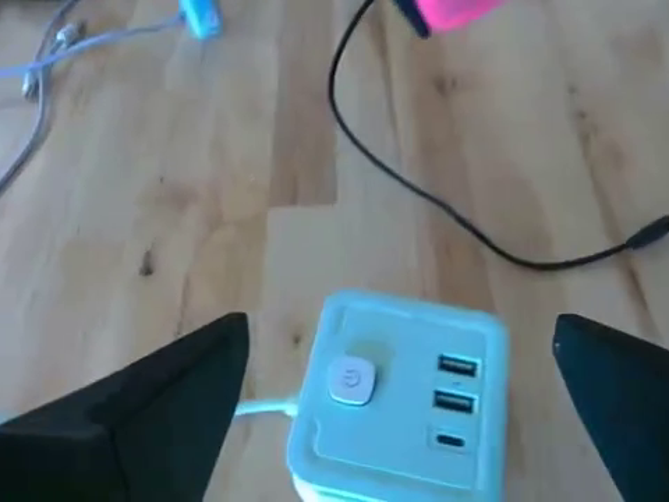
**How far ahead of your fingertips is the cube at (399, 393), counting only the way the gripper faces? Measure in inches. A rough figure will do. Leave out the unit.**
1

**Is the cube at (399, 393) within 0.69 inches of the gripper's line of approach? (yes/no)**
no

